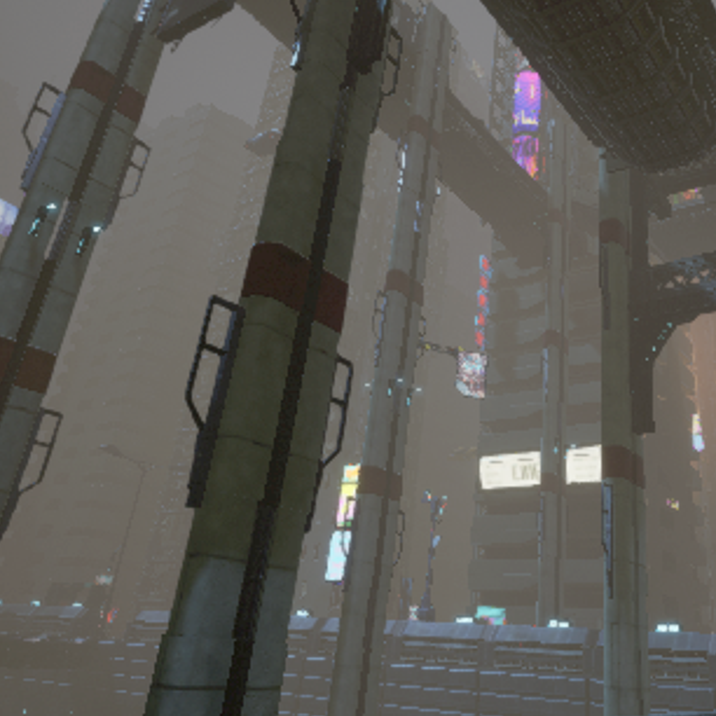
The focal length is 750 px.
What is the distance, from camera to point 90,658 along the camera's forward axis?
59886mm

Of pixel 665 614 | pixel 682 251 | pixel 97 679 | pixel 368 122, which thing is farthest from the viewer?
pixel 97 679

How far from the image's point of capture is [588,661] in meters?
36.2

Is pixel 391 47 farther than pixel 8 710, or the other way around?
pixel 8 710

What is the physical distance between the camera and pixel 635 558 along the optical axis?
2452 centimetres

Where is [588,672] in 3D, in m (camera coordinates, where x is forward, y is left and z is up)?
(36.08, -11.11, -14.67)

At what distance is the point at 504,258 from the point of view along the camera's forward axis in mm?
63976

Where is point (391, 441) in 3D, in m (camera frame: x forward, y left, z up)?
(32.66, -1.67, -3.34)

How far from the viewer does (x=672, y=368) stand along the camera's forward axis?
60.5 metres

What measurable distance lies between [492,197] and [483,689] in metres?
30.1

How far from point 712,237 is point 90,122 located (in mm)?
38369

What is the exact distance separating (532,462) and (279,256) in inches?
1681

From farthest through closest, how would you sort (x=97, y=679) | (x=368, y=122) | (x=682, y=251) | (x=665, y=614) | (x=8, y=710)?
(x=8, y=710), (x=97, y=679), (x=665, y=614), (x=682, y=251), (x=368, y=122)

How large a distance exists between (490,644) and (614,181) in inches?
977

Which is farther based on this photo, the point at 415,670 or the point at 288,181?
the point at 415,670

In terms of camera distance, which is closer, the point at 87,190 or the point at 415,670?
the point at 87,190

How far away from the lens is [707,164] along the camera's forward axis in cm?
2920

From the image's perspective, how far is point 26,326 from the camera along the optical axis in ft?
71.6

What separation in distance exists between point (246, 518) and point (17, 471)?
433 inches

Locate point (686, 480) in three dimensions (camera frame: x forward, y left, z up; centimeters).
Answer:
(5894, -2692, -993)

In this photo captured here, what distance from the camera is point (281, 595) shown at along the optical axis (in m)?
13.5

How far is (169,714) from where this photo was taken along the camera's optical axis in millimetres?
11837

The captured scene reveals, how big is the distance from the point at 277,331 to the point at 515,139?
52495mm
